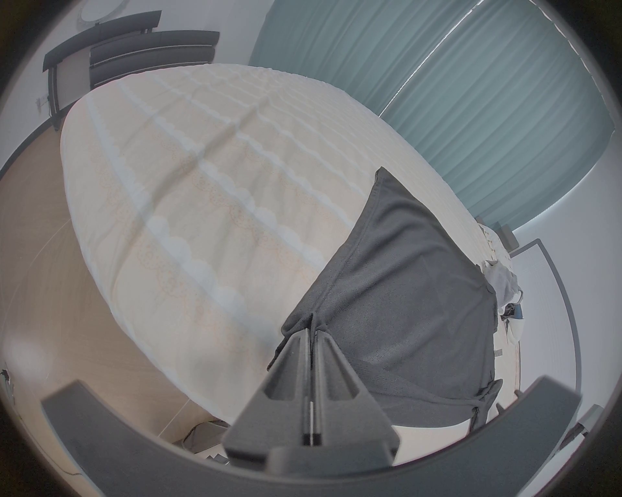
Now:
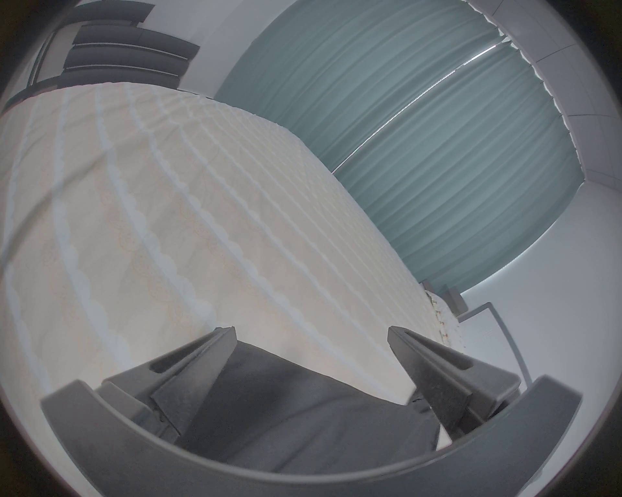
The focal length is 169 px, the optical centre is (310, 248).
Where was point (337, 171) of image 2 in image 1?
[383, 114]
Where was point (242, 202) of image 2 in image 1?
[344, 126]
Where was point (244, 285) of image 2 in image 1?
[364, 158]
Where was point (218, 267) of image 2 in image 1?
[351, 148]
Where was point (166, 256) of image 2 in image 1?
[330, 140]
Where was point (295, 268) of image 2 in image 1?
[383, 160]
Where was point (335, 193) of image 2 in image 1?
[388, 129]
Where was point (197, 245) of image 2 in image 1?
[338, 139]
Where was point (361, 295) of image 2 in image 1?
[422, 189]
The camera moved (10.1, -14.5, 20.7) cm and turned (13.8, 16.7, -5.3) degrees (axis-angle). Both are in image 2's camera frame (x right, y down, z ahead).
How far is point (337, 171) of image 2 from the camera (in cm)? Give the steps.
Match in image 1: (383, 114)
Lens distortion: too large to triangulate
Depth by eye: about 132.3 cm
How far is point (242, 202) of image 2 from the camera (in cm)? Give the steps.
Match in image 1: (344, 126)
Lens distortion: too large to triangulate
Depth by eye: about 25.9 cm
